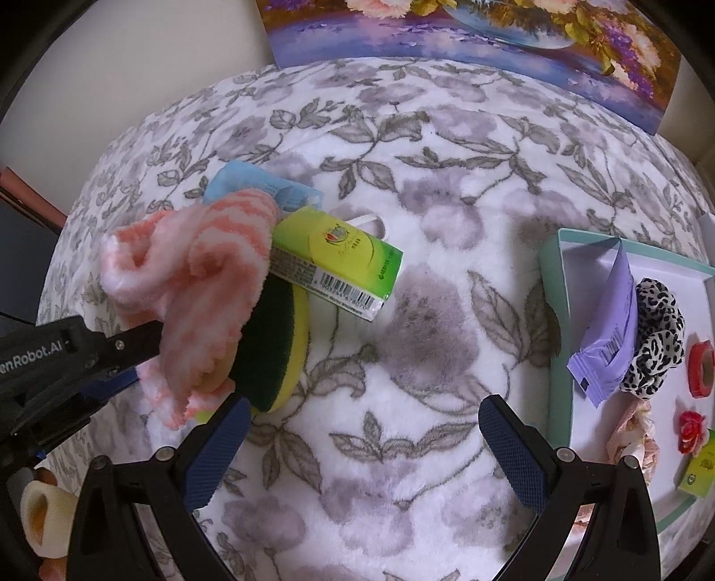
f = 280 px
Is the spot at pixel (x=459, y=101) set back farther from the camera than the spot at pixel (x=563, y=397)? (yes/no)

yes

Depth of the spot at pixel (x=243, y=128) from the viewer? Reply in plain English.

I'd estimate 22.1 cm.

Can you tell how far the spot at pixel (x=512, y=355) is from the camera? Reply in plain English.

The depth is 14.0 cm.

